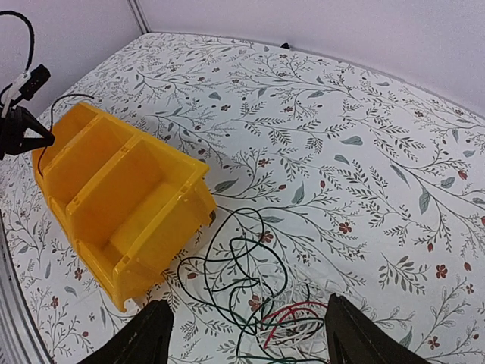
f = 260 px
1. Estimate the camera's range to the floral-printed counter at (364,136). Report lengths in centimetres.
34.0
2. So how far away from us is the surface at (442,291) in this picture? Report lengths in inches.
8.0
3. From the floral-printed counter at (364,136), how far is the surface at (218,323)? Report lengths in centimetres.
30.6
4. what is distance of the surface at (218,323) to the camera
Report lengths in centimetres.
23.7
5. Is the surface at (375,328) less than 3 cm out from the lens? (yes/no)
no
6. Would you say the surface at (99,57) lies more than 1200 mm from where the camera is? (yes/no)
no
